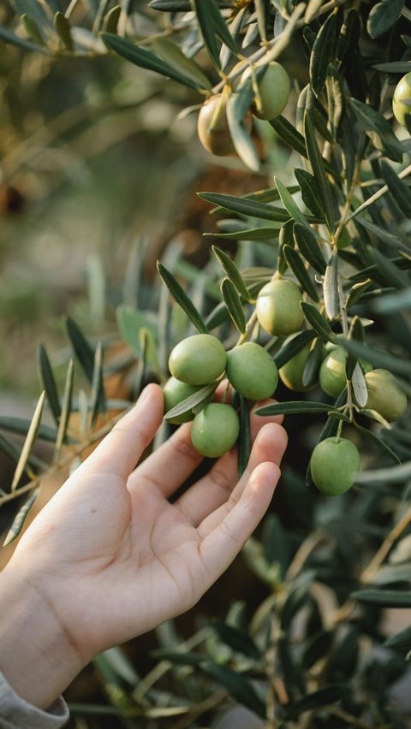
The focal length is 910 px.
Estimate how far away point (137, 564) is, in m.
0.434
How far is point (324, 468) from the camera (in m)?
0.350
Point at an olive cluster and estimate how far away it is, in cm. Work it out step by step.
Location: (210, 370)
Edges: (194, 447), (235, 346)
Apparent size = sqrt((235 - 194)^2 + (447 - 346)^2) = 109 px
True size: about 4.3 cm
Distance from the camera = focal length * true size / apparent size = 910 * 4.3 / 109 = 35.9 cm
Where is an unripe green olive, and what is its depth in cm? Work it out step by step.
Location: (217, 126)
Edges: (214, 94), (221, 156)
Apparent size = sqrt((221 - 214)^2 + (156 - 94)^2) = 62 px
True size: about 2.5 cm
Distance from the camera = focal length * true size / apparent size = 910 * 2.5 / 62 = 36.7 cm
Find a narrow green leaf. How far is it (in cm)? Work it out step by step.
Location: (318, 171)
Edges: (306, 111), (333, 232)
Apparent size = sqrt((333 - 306)^2 + (232 - 111)^2) = 124 px
True size: about 4.8 cm
Distance from the camera = focal length * true size / apparent size = 910 * 4.8 / 124 = 35.2 cm
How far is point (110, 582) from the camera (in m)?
0.419
